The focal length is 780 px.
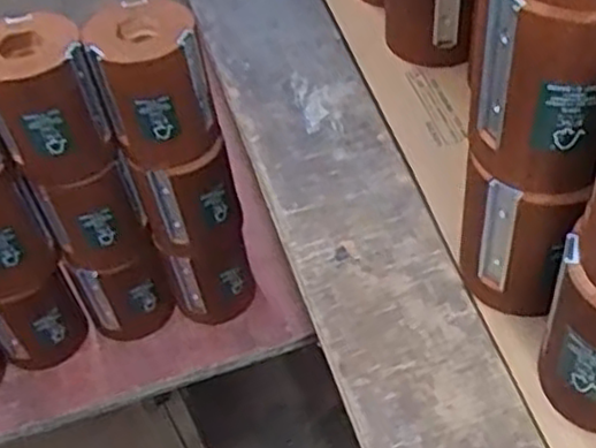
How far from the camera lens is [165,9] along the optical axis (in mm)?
588

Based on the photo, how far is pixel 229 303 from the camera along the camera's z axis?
29.91 inches

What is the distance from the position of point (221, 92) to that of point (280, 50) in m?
0.065

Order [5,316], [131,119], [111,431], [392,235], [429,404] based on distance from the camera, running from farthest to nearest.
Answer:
[111,431], [5,316], [131,119], [392,235], [429,404]

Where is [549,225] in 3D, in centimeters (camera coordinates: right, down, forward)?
(13.0, 0.0, 39.7)

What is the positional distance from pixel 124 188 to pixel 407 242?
0.251 metres

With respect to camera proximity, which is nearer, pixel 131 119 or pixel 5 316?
pixel 131 119

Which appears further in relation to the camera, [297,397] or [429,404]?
[297,397]

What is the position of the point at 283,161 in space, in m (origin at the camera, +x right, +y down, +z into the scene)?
(-0.010, -0.044, 0.574)

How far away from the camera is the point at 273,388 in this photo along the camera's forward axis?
3.663ft

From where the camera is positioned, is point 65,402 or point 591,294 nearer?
point 591,294

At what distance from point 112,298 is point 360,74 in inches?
12.05

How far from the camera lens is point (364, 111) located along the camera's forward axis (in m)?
0.608

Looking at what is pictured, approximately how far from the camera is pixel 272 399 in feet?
3.684

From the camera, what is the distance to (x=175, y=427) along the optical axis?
1.067m

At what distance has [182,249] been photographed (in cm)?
70.1

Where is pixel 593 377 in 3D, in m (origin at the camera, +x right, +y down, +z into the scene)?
(0.143, 0.074, 0.365)

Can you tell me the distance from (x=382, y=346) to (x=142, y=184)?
10.85 inches

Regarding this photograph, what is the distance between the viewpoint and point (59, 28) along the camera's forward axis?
0.607 metres

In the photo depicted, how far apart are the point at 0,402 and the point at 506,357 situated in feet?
1.616

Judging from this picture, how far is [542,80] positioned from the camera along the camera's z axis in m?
0.333

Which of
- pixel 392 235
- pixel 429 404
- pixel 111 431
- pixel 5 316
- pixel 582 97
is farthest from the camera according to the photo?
pixel 111 431

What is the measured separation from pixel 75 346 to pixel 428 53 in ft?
1.383
